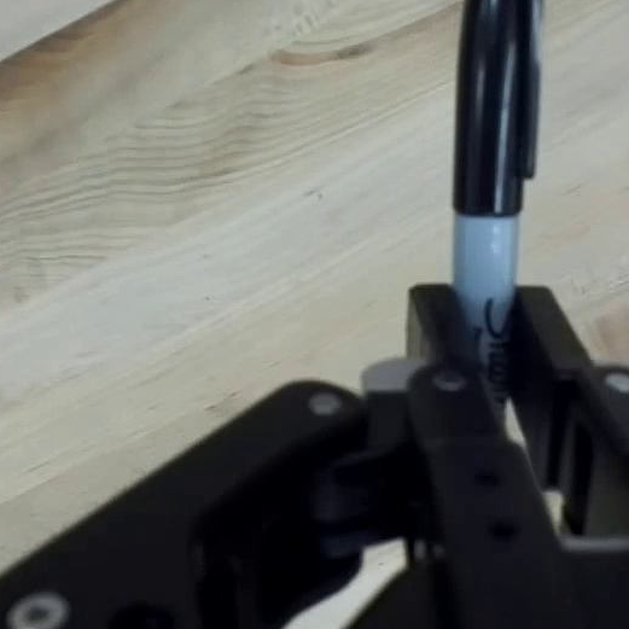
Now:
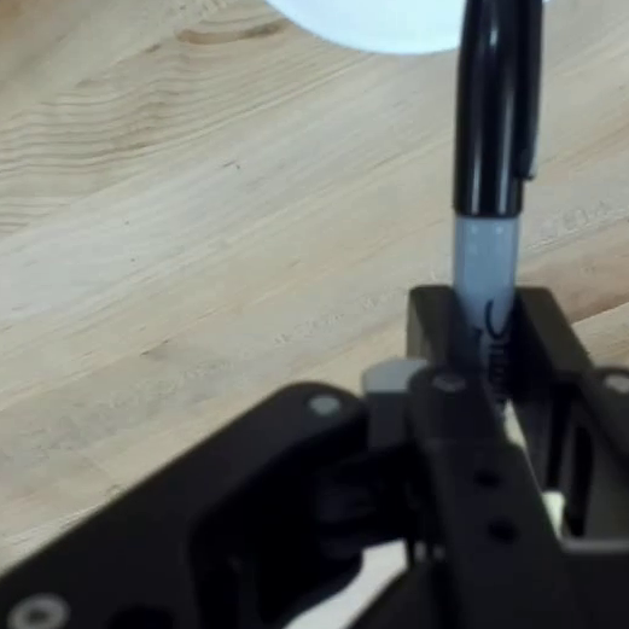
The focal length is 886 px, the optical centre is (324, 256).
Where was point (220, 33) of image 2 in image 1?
[312, 53]
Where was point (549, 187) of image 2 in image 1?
[625, 220]
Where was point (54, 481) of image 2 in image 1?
hidden
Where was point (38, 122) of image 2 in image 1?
[129, 146]
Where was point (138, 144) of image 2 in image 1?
[224, 170]
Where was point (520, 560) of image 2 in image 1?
on the gripper
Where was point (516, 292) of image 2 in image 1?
on the gripper
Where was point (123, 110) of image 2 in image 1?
[213, 133]
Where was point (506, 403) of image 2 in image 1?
on the gripper
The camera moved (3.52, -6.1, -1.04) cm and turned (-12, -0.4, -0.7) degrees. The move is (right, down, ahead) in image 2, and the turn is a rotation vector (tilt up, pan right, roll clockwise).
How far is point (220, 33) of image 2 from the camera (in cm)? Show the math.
Match in image 1: (312, 53)
Lens distortion: small
Without the rotation = (312, 53) rotated by (12, 0.4, 0.7) degrees = (321, -155)
Disparity in y = -155 - 33 = -188 px
Pixels from centre = -155 - 256 = -411 px
Depth = (focal length · move down - pixels from centre · move ahead) / disparity = (886 · (-6.1) - (-411) · (-1.04)) / (-188) = (-5404.6 - 427.44) / (-188) = -5832.04 / (-188) = 31.0 cm
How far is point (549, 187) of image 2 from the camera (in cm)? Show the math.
Match in image 1: (625, 220)
Lens distortion: small
Without the rotation = (625, 220) rotated by (12, 0.4, 0.7) degrees = (643, 33)
Disparity in y = 33 - 187 = -154 px
Pixels from centre = 33 - 256 = -223 px
Depth = (focal length · move down - pixels from centre · move ahead) / disparity = (886 · (-6.1) - (-223) · (-1.04)) / (-154) = (-5404.6 - 231.92) / (-154) = -5636.52 / (-154) = 36.6 cm
